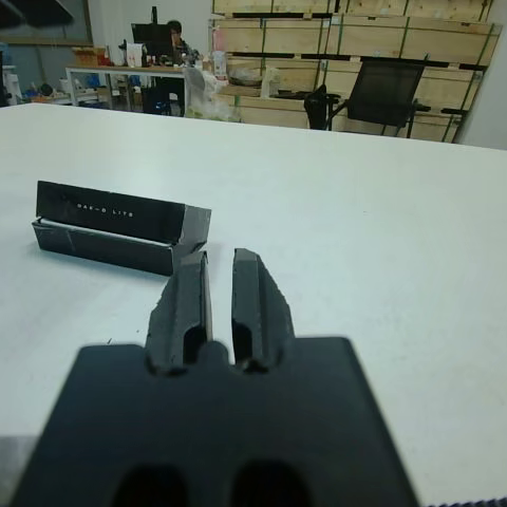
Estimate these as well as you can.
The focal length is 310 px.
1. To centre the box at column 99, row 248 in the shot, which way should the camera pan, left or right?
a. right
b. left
b.
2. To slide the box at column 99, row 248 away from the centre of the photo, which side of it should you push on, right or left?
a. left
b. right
b.
